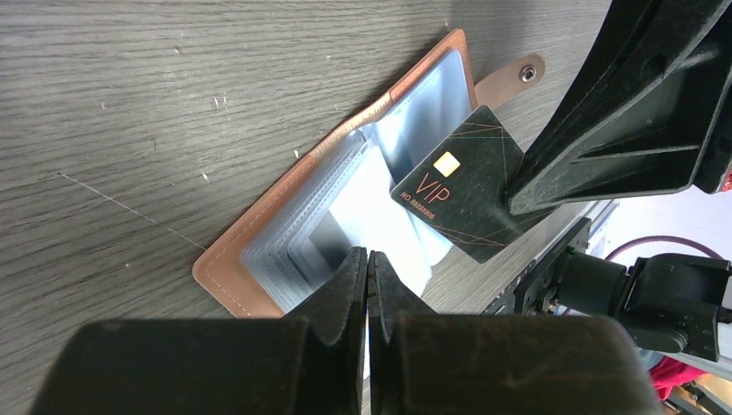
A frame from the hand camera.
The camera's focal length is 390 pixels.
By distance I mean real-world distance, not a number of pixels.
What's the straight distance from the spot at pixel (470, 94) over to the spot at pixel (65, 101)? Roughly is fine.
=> About 18 centimeters.
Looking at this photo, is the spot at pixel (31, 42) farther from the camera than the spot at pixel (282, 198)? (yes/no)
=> No.
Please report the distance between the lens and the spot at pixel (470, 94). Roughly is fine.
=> About 21 centimeters.
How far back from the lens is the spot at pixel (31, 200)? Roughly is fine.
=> About 9 centimeters.
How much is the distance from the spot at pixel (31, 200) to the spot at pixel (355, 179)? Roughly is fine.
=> About 9 centimeters.
